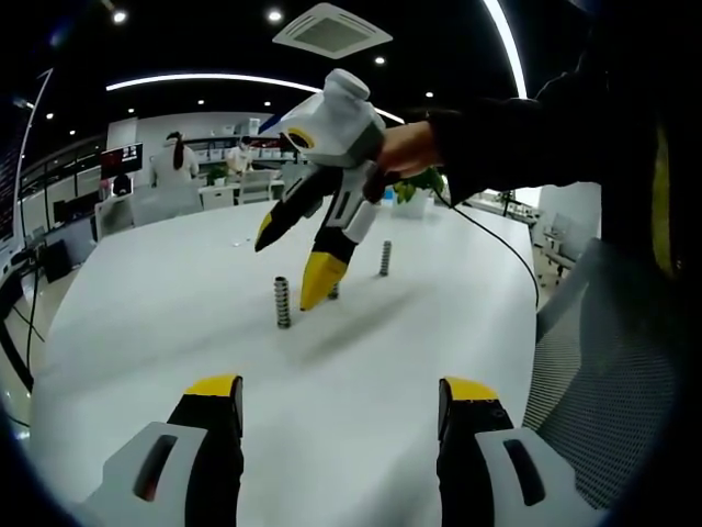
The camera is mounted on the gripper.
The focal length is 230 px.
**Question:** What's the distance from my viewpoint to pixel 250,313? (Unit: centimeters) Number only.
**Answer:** 26.5

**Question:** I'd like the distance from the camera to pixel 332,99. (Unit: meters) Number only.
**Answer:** 0.147

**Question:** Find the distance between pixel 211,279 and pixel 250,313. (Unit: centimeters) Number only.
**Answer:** 13.0

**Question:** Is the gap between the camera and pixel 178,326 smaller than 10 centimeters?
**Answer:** no

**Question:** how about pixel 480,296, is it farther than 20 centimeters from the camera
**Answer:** yes

